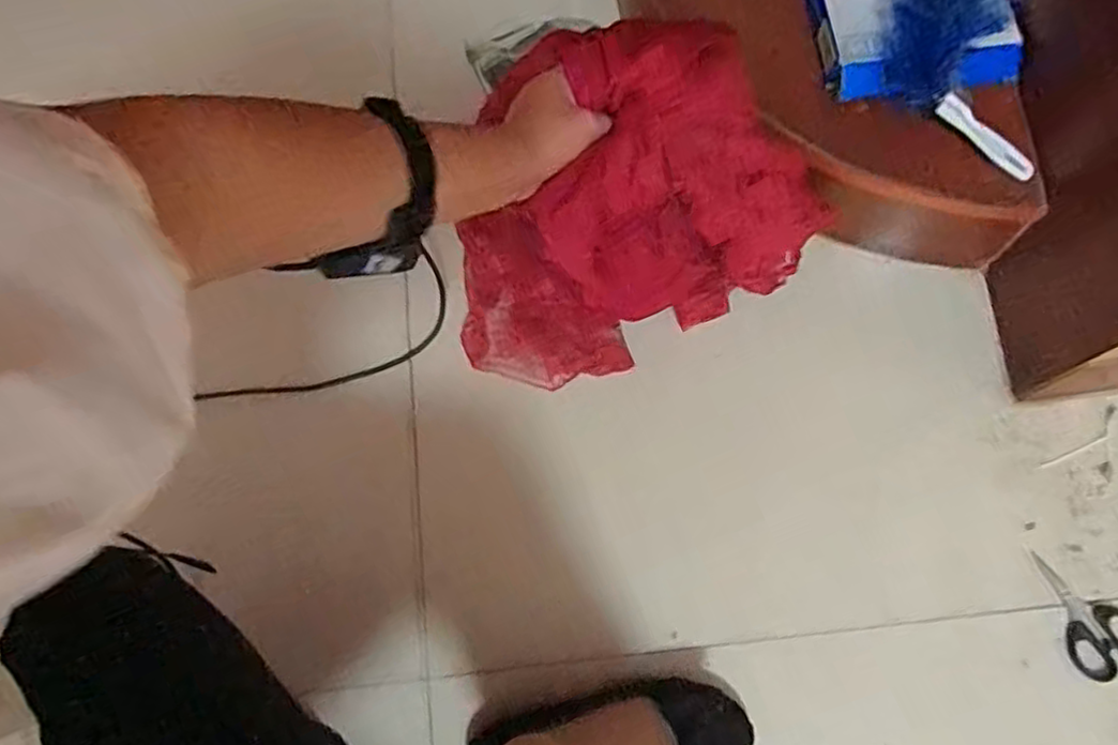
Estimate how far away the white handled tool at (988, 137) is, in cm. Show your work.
Edge pixels: (940, 99), (1029, 183)
Real span parallel to the image plane ≈ 10.1 cm
Span in the image = sqrt((1029 - 940)^2 + (183 - 99)^2) = 122 px
Focal length ≈ 700 px
Depth = focal length * real span / span in the image = 700 * 10.1 / 122 = 58.0 cm
